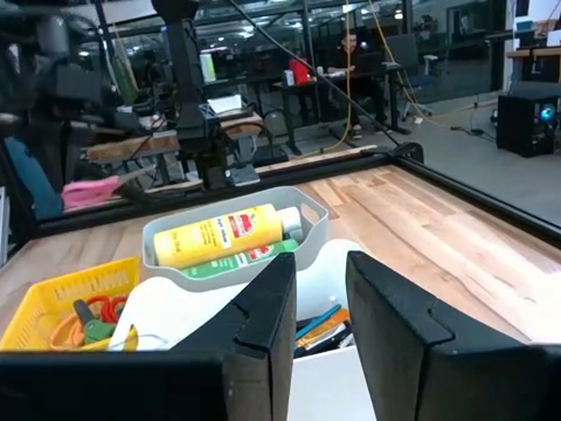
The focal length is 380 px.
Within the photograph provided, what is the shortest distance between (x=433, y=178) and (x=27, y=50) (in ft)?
1.960

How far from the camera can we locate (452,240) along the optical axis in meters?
0.463

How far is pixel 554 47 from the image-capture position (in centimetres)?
255.3

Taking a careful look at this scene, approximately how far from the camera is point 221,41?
370.6 cm

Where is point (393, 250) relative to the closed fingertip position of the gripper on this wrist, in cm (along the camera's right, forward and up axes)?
(12.5, 35.5, -3.1)

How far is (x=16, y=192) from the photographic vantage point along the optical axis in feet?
2.239

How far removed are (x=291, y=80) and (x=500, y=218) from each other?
3.628 metres

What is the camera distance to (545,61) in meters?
2.937

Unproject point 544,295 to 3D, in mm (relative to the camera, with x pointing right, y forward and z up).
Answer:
(248, 348, -80)

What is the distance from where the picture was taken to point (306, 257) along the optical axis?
38.8 centimetres

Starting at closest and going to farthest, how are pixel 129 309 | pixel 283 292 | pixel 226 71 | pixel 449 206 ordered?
pixel 283 292 < pixel 129 309 < pixel 449 206 < pixel 226 71

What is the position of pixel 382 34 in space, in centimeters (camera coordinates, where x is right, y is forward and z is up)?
(104.5, 383.9, 179.5)

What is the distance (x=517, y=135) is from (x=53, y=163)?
3.519 metres

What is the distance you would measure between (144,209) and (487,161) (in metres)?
3.117

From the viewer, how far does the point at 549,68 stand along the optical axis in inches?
115.10

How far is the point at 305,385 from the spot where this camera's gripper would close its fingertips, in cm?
15.1

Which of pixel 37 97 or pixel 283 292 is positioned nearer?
pixel 283 292

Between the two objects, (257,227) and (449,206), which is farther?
(449,206)

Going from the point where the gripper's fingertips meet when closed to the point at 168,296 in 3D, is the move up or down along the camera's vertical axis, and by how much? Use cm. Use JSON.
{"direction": "down", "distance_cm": 5.8}

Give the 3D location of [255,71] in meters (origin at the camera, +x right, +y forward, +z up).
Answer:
(-0.251, 3.840, 1.395)

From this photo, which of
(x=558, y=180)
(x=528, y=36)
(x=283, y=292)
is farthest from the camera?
(x=528, y=36)

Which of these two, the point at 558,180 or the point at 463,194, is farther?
the point at 558,180

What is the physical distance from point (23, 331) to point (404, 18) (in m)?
4.333

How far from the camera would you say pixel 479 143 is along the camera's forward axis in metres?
3.615

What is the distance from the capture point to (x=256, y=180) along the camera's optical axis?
755 millimetres

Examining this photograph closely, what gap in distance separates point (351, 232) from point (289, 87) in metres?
3.633

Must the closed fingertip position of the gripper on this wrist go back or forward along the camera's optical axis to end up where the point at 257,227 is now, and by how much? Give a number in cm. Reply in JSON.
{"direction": "forward", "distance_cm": 31.0}
